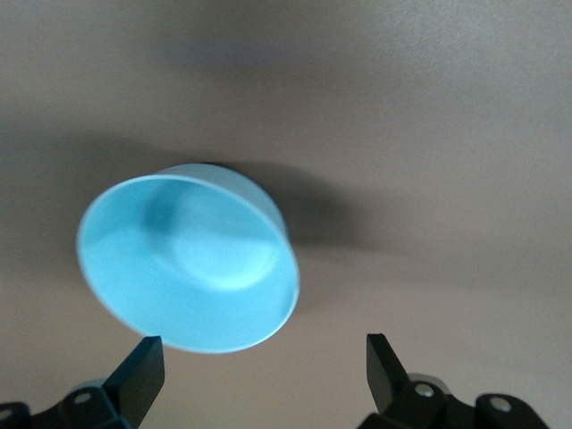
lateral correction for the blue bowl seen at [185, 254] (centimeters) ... left: 5.9
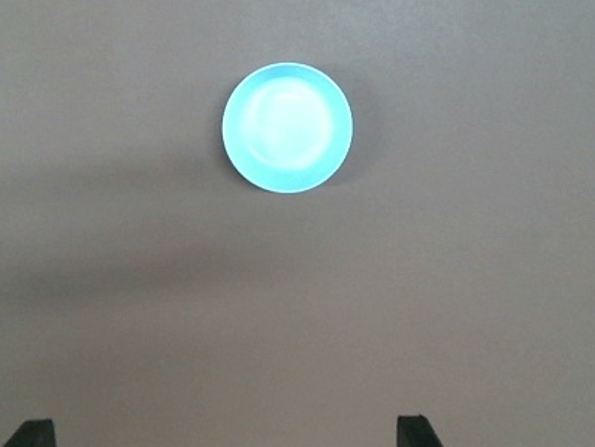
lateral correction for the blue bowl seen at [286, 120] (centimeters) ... right: 3.5
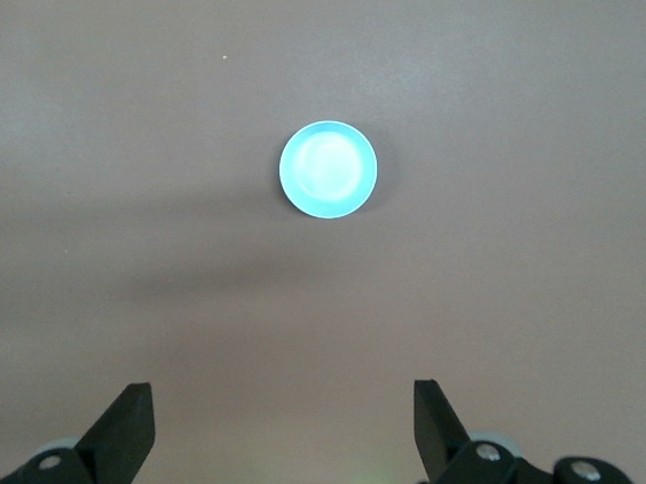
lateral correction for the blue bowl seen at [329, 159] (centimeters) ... right: 3.5
